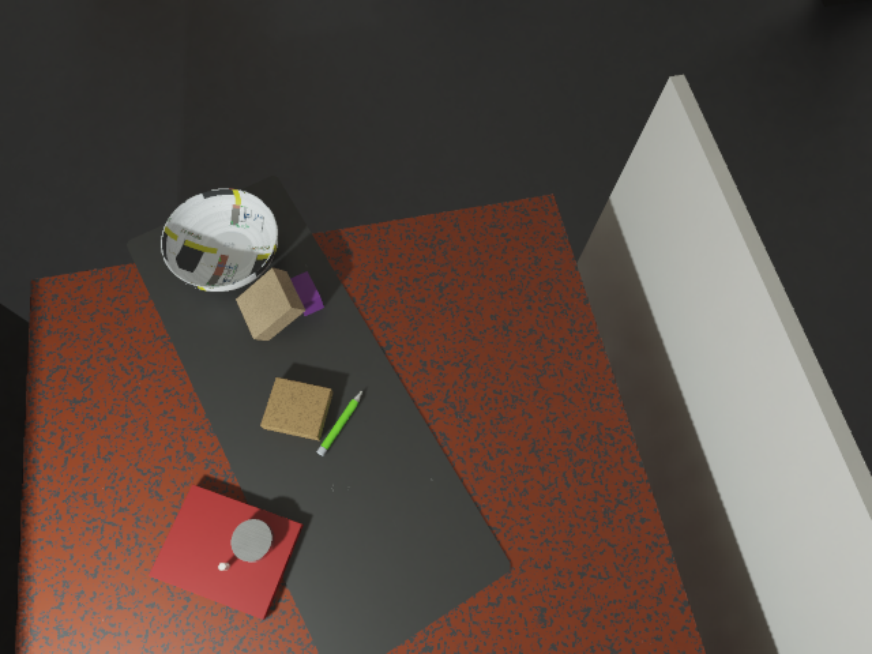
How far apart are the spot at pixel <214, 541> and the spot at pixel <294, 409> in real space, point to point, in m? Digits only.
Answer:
0.190
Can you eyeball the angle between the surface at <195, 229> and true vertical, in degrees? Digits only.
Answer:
58
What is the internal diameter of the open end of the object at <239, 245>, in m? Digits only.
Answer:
0.164
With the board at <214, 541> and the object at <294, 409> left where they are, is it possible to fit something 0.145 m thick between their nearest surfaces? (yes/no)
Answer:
No.
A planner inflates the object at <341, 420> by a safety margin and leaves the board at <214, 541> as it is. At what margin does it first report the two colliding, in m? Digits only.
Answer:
0.089
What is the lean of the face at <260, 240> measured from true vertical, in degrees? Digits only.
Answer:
64
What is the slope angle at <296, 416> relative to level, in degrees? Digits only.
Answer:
0
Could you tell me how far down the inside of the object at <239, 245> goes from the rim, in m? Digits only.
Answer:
0.048
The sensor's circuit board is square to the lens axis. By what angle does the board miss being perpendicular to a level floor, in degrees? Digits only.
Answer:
68
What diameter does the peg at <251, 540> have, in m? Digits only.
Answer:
0.050
